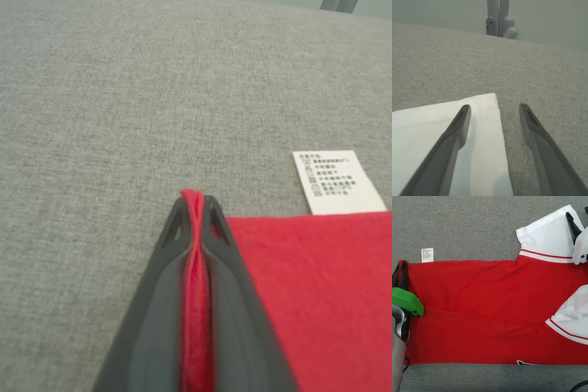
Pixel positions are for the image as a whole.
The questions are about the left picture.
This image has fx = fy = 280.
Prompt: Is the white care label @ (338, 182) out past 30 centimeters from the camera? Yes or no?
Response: no

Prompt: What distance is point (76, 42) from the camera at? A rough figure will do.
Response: Estimated at 16 centimeters.

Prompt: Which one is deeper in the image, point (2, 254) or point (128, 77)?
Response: I'd go with point (128, 77).

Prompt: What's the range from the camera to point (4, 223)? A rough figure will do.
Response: Roughly 9 centimeters.

